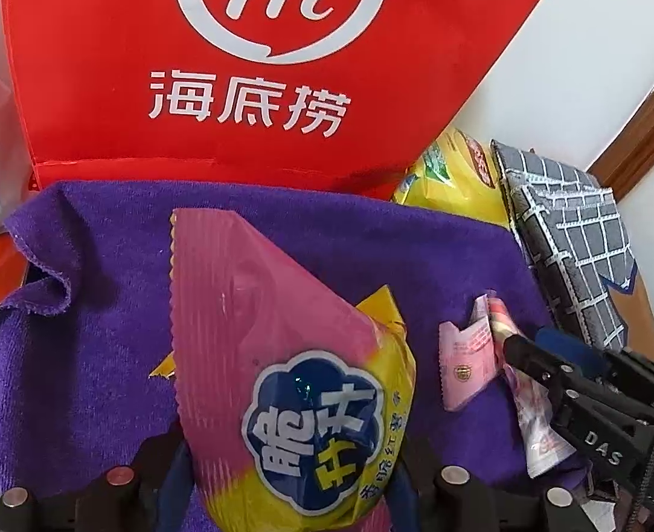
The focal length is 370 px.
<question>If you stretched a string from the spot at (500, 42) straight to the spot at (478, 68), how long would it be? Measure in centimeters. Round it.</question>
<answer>Approximately 2 cm.</answer>
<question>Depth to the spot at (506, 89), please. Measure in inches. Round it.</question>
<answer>Approximately 13 in.</answer>
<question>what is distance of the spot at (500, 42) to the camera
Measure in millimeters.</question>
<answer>Approximately 148 mm.</answer>
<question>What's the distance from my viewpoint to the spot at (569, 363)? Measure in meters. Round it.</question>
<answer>Approximately 0.16 m.</answer>
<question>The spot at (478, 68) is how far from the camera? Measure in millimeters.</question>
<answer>Approximately 162 mm.</answer>
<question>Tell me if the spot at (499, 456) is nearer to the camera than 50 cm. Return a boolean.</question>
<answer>True</answer>
